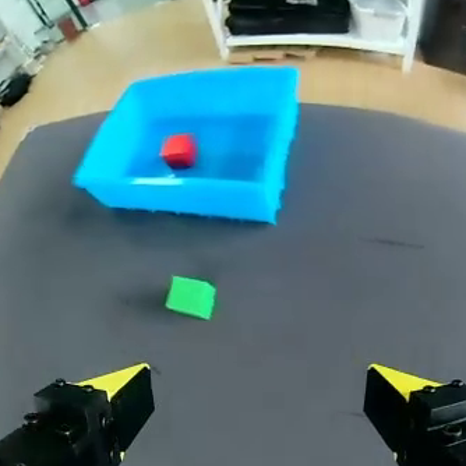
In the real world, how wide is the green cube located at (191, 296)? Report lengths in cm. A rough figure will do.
About 4 centimeters across.

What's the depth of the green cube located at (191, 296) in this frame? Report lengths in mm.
The green cube located at (191, 296) sits about 249 millimeters away.

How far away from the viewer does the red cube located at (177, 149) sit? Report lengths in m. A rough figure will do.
It's 0.30 meters away.

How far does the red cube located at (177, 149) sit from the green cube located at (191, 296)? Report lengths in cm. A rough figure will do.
Roughly 17 centimeters in a straight line.

